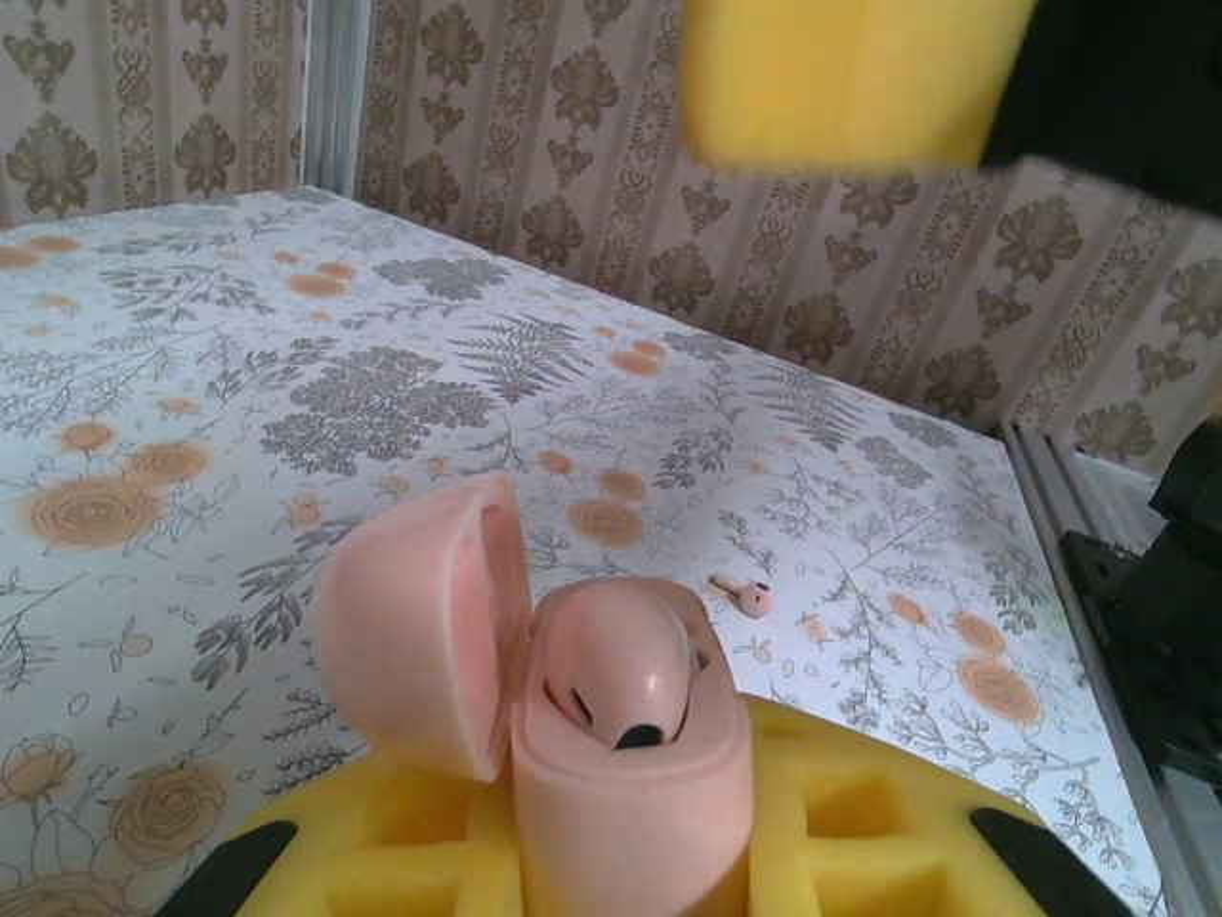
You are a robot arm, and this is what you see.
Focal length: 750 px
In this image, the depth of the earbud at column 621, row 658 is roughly 6 centimetres.
